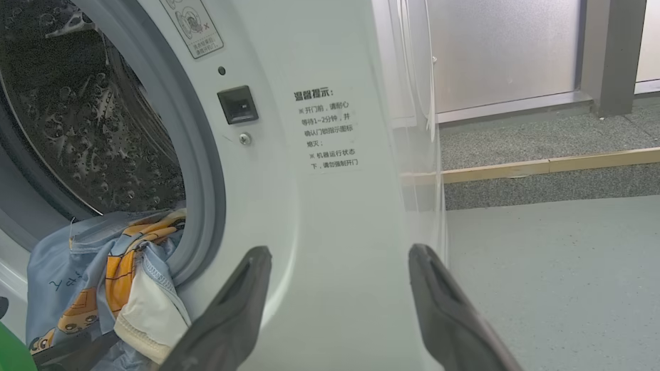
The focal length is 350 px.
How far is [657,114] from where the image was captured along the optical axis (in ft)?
2.64

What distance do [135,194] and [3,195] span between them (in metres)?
0.21

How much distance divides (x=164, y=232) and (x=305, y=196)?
209mm

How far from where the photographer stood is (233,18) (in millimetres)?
200

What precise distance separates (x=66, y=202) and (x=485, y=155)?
31.58 inches

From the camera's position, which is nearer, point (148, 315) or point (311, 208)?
point (311, 208)

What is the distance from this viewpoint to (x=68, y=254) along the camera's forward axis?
1.197 ft

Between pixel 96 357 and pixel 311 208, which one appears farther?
pixel 96 357

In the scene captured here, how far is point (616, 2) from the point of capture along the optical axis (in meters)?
0.77

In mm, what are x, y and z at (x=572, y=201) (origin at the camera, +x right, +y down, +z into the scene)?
(545, 37, 767)

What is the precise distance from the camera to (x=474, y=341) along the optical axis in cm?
7.0

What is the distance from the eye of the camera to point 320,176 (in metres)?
0.21

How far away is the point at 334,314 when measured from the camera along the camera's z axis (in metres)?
0.27

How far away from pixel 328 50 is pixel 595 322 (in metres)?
0.61

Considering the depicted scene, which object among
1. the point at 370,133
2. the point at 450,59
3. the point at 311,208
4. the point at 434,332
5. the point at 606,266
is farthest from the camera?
the point at 450,59

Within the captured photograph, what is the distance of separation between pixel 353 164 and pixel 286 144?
4.1 cm

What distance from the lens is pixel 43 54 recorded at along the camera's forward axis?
1.484ft

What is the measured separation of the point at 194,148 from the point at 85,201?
0.28 meters

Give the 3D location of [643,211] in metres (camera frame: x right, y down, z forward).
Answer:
(0.650, 0.054, 0.693)

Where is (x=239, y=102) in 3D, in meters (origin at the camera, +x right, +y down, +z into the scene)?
(-0.058, -0.052, 0.225)

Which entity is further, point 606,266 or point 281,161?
point 606,266

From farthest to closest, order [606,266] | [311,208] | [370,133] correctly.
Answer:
[606,266]
[311,208]
[370,133]

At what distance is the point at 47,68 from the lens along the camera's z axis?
458mm
